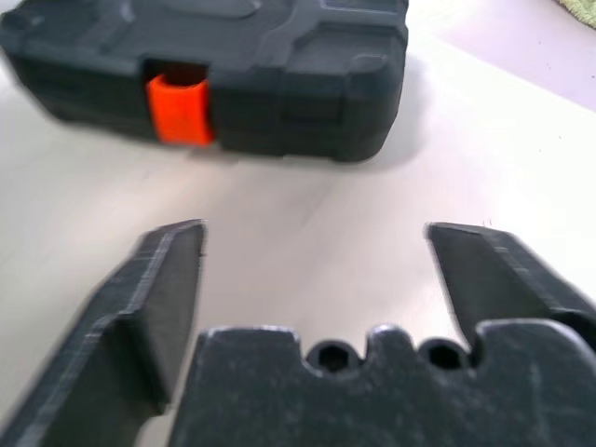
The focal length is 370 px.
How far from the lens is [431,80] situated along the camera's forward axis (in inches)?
9.25

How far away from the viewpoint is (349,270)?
161 mm

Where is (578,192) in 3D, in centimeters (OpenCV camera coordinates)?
(14.7, -1.6, 18.8)

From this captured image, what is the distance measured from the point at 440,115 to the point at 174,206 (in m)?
0.158

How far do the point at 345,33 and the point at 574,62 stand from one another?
17.3 centimetres

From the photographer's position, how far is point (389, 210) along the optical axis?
17.7cm

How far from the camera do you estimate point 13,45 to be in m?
0.174

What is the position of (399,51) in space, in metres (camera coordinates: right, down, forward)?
(0.051, -0.083, 0.177)

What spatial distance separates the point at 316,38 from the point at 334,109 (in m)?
0.038

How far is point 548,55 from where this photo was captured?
0.247m

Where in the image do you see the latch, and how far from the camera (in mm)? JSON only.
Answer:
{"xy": [178, 106], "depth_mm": 172}

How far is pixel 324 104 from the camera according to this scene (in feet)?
0.547

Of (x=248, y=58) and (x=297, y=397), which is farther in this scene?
(x=248, y=58)

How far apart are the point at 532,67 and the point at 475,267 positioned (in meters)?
0.229

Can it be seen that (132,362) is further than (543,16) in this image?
No

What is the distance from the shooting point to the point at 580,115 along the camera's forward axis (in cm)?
21.9

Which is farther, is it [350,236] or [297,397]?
[350,236]

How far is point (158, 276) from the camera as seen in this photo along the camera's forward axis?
6.8 cm
